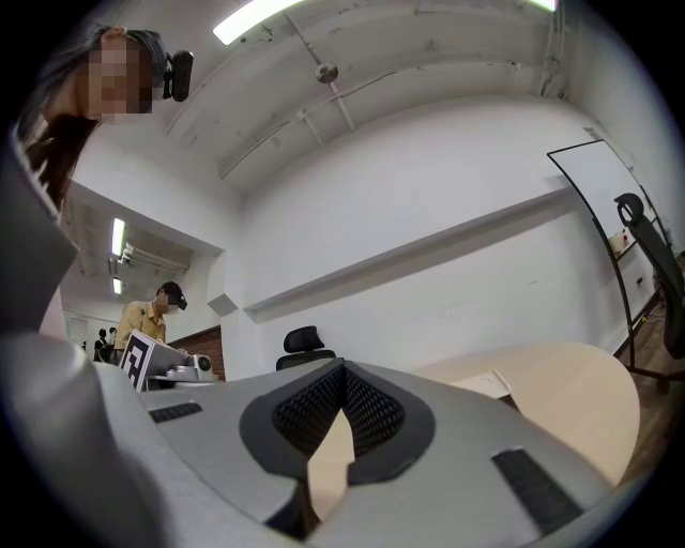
What's the z-distance of the box at pixel 482,382 from the camera? Roughly is fine. Spell it out.
Twelve inches
Under 37 inches from the camera, the point at 282,212? Return a boolean.
False
As seen in the photo, which lies farther from the camera: the point at 196,294 or the point at 381,226?
The point at 196,294
What's the distance from my viewpoint to the point at 353,239? Roughly is fine. Spell it out.
Forty-two inches
For this image, determine the depth of the point at 481,178. Roughly is fine. Spell it out.
Thirty-two inches
Length of the straight line joining the point at 196,294 and the box at pixel 482,382? Roughly is fine. Spell it out.
One hundred eighteen inches
